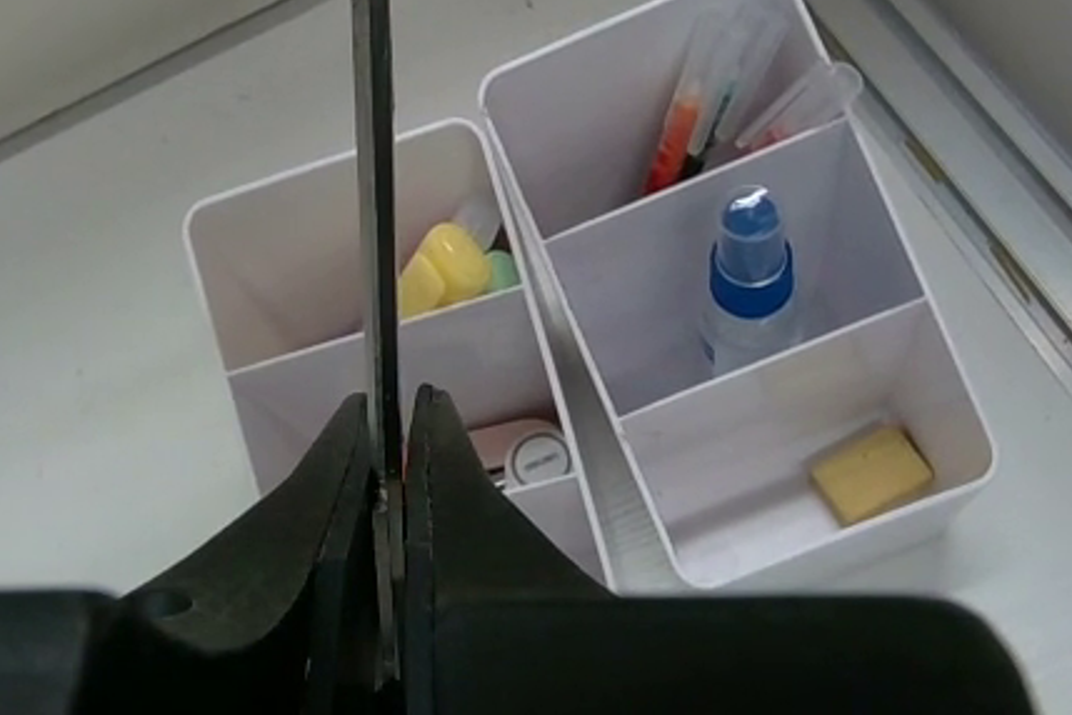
The z-distance from the camera to the blue-capped bottle is 11 inches.
The white translucent plastic bin at [273, 243] and the blue-capped bottle at [750, 311] sit about 6 inches from each other.
From the viewpoint of this photo, the white translucent plastic bin at [273, 243] is 12 inches away.
